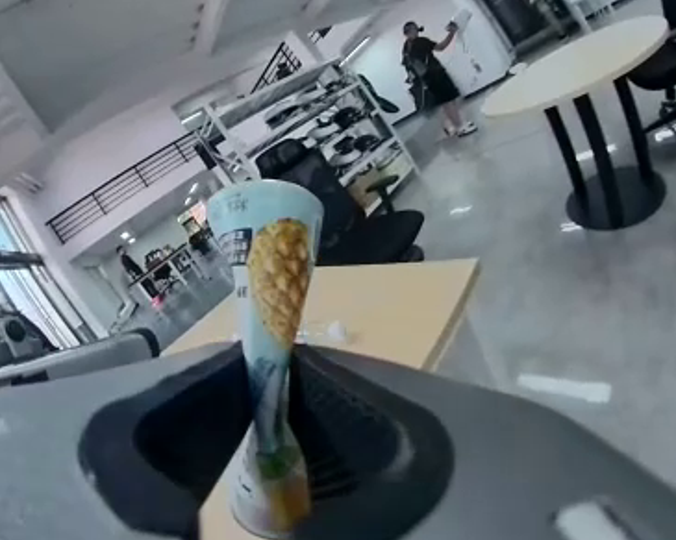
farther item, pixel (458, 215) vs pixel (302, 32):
Pixel (302, 32).
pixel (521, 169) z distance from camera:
6.9 feet.
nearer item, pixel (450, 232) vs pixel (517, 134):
Pixel (450, 232).
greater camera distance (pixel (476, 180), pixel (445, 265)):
Pixel (476, 180).
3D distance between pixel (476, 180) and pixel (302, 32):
9.5 feet.
